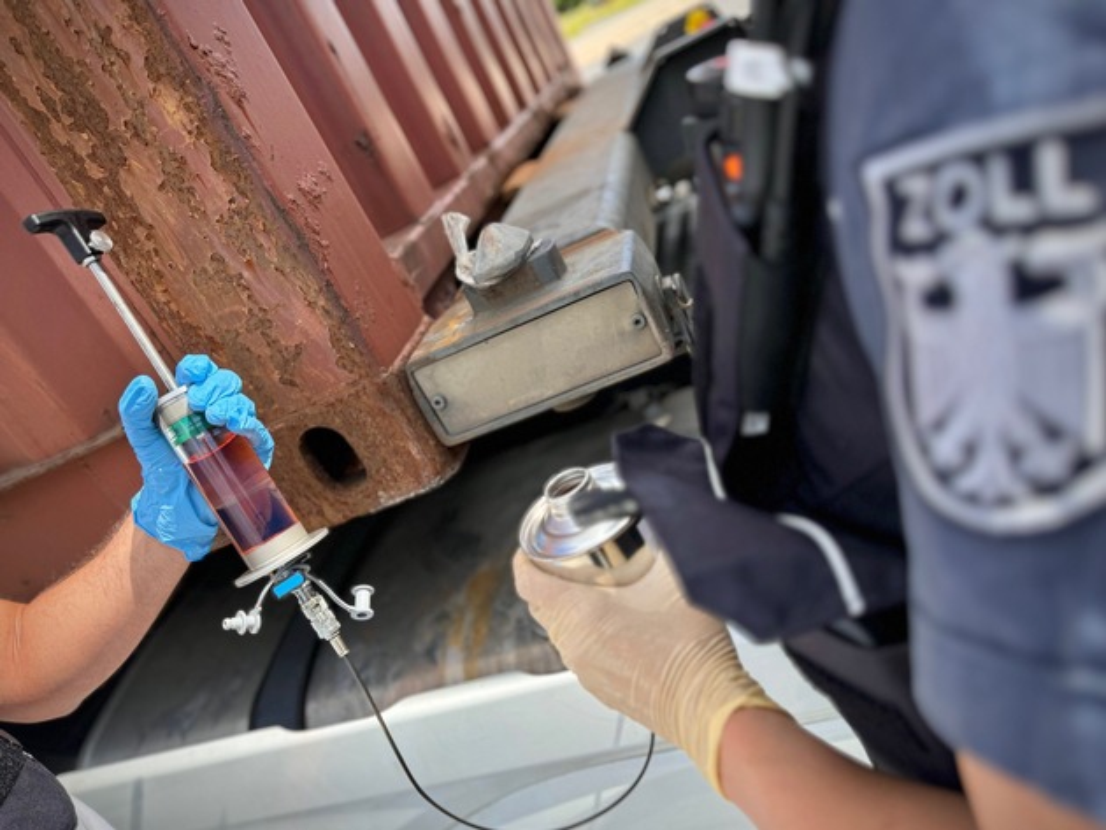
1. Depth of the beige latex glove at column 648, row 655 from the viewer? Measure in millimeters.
666 mm.
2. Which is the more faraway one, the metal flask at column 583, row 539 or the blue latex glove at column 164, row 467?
The blue latex glove.
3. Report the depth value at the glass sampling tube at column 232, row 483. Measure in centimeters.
79.8 cm.
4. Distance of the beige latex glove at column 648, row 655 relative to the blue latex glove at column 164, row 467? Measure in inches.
14.7 in.
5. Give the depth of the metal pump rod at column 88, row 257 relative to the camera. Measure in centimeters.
73.8 cm.
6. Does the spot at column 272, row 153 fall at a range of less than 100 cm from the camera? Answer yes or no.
Yes.
